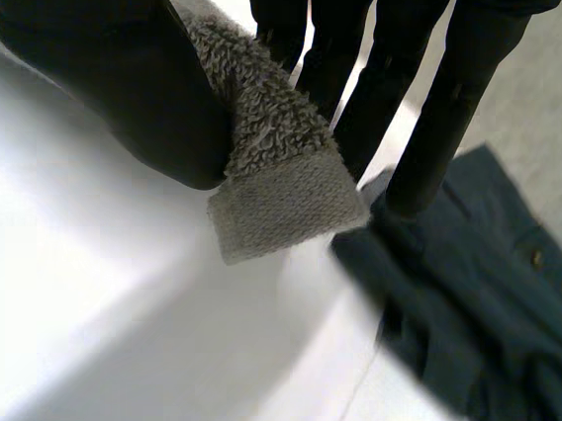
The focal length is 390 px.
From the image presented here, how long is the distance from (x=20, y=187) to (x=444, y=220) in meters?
0.266

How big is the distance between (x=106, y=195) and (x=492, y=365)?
269 millimetres

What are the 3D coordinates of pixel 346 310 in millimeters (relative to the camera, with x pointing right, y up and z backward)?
(44, -67, -260)

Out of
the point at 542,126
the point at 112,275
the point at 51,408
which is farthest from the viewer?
the point at 542,126

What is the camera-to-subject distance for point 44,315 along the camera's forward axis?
17.8 cm

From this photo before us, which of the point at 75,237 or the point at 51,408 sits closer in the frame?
the point at 51,408

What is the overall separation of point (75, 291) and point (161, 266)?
0.143 ft

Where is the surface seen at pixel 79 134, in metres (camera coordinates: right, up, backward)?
(-0.120, 0.045, -0.232)

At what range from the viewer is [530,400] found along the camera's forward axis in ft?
0.854

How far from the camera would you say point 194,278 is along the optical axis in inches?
8.71

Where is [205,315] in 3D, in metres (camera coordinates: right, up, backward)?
(-0.041, -0.057, -0.213)

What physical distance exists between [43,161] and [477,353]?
28.9 centimetres

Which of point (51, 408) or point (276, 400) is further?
point (276, 400)

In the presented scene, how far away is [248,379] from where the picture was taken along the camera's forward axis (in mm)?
207

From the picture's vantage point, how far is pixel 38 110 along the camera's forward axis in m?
0.226

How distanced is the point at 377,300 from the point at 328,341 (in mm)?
54

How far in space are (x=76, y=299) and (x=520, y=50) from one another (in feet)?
1.979

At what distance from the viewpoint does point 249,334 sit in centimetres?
22.0

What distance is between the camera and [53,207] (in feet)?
0.668

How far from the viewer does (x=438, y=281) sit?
26.3 cm

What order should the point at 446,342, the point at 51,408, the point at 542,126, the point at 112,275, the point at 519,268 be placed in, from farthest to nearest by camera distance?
the point at 542,126, the point at 519,268, the point at 446,342, the point at 112,275, the point at 51,408

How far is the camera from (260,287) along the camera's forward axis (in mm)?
238

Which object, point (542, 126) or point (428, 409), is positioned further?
point (542, 126)
